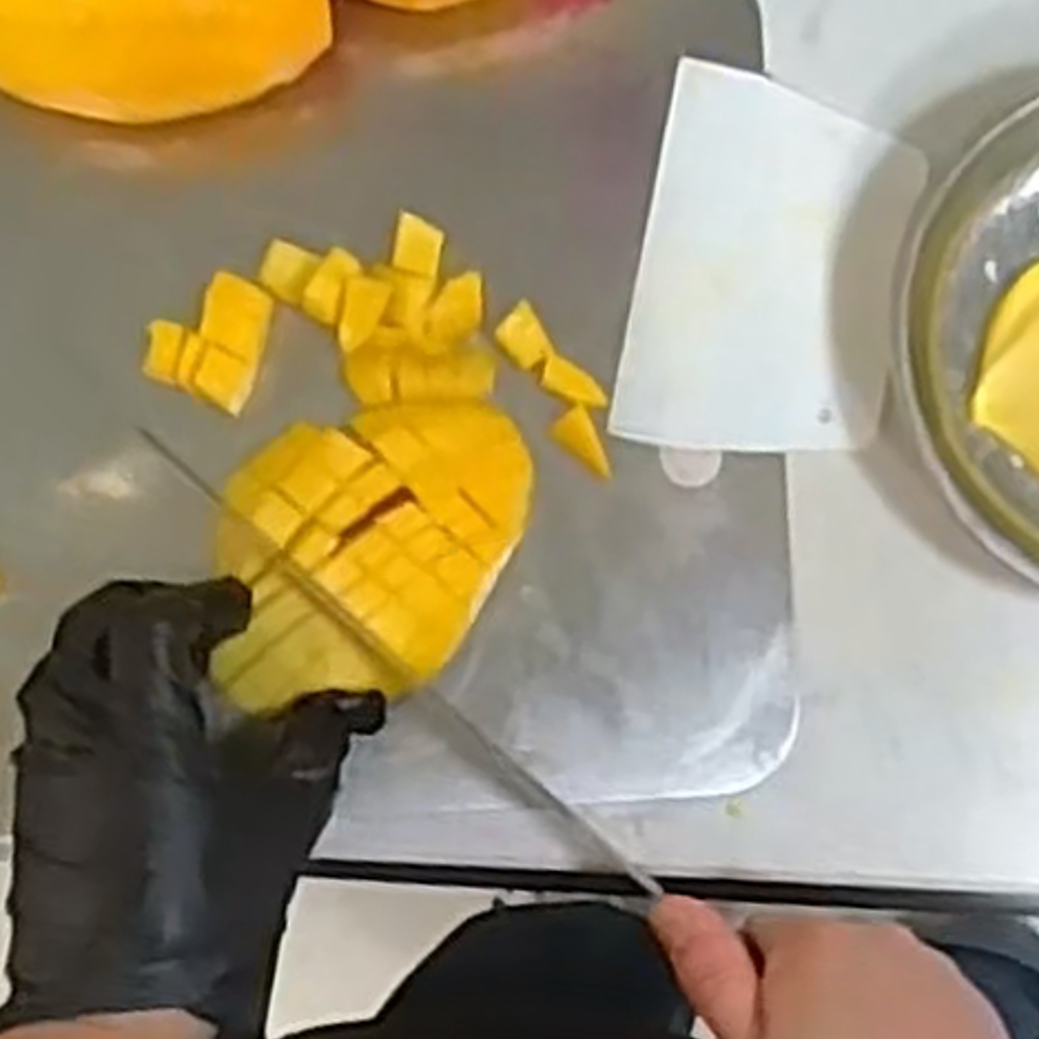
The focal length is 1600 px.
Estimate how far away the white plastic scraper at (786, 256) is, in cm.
56.0
